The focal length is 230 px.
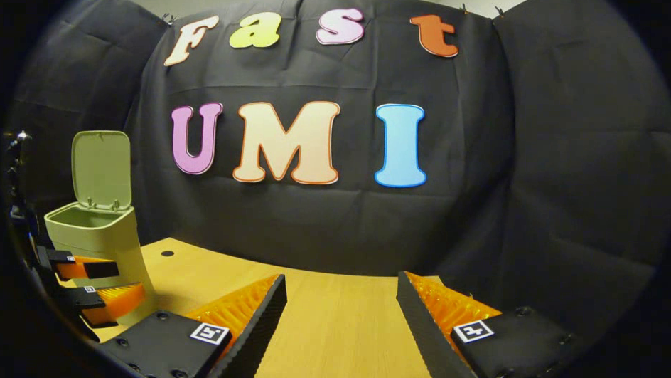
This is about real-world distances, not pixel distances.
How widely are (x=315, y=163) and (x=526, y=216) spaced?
2.383 feet

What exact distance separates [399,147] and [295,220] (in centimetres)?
41.4

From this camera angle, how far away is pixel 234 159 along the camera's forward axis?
0.75 m

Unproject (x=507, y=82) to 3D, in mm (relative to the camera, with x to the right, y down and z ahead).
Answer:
(650, -462, 623)

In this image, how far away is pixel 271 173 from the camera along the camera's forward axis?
73.1 centimetres

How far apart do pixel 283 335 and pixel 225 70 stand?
101.9 centimetres

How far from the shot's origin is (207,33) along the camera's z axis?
76.9 centimetres

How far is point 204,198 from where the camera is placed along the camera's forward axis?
0.78 m

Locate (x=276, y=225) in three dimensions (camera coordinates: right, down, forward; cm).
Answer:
(-19.3, 13.3, 74.1)

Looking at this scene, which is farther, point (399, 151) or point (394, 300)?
point (399, 151)

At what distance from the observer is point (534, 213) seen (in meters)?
0.54

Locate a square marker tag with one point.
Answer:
[209, 334]

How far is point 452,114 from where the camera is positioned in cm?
66.3

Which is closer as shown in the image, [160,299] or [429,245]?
[160,299]

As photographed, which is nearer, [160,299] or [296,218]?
[160,299]

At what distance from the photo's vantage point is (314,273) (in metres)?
0.71

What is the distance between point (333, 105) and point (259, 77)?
0.32m

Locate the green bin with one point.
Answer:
[94,236]

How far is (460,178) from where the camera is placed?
0.66 meters
